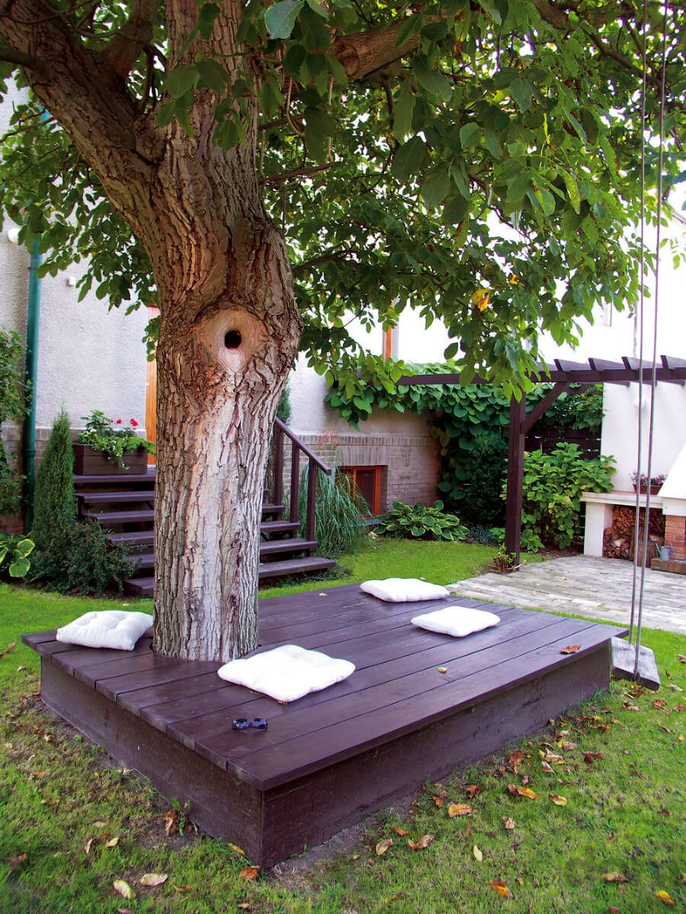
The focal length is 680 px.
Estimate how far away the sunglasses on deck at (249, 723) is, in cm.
226.6
